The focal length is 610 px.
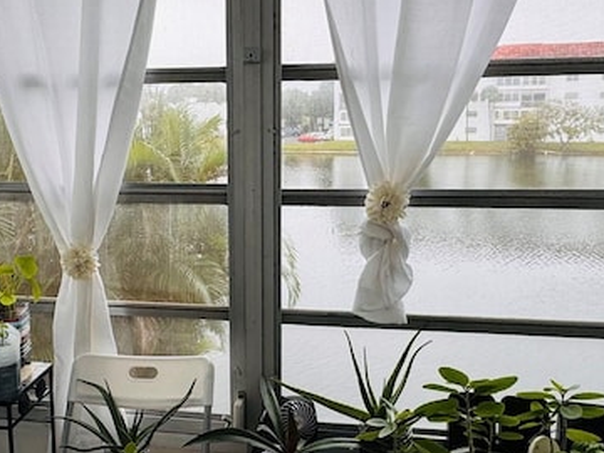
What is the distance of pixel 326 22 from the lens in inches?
77.9

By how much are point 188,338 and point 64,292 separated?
46 cm

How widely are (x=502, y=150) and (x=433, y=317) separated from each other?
595 mm

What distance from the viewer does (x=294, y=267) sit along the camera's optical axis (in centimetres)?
213

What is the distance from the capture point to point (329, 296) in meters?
2.13

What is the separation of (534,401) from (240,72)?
4.37ft

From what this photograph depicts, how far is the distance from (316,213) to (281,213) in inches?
4.7

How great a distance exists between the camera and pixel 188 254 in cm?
215

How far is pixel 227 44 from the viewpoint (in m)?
2.00

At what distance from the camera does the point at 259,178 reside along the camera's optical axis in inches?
80.3

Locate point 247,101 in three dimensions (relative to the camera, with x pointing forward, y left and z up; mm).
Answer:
(2002, 182, 416)

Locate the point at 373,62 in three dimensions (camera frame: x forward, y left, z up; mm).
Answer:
(1810, -209, 487)

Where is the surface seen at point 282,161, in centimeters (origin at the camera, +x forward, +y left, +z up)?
(206, 7, 22)

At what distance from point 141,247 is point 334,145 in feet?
2.54

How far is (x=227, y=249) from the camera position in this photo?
2127 mm

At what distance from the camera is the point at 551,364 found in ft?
6.90

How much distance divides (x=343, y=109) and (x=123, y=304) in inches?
40.9

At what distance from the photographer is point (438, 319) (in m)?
2.10
